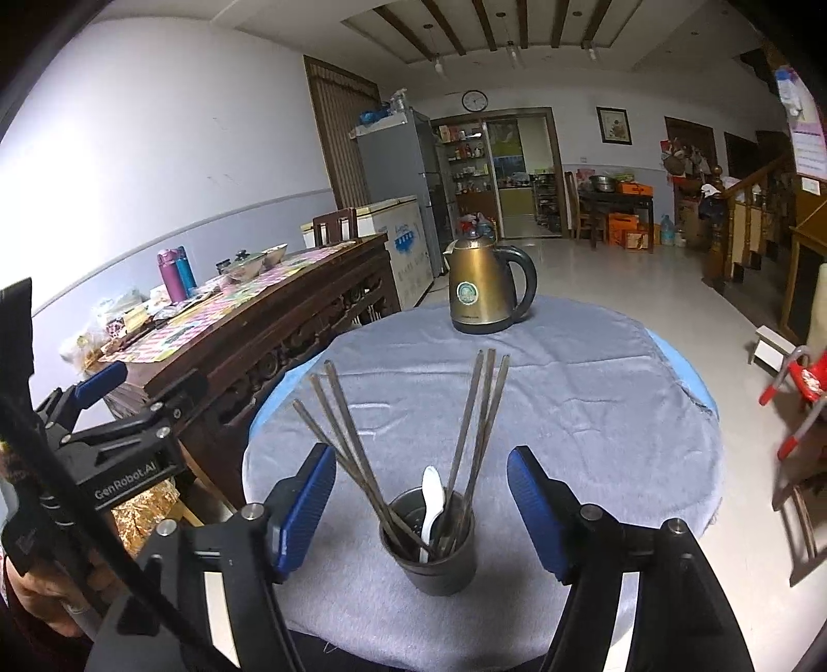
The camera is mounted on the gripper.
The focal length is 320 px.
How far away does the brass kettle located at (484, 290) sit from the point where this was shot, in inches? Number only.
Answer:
26.4
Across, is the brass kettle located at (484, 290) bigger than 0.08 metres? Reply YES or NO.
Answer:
YES
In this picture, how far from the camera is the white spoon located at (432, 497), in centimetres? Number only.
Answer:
26.3
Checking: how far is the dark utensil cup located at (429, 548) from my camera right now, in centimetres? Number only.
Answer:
26.3
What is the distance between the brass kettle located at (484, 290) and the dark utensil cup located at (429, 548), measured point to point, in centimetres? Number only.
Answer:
54.4
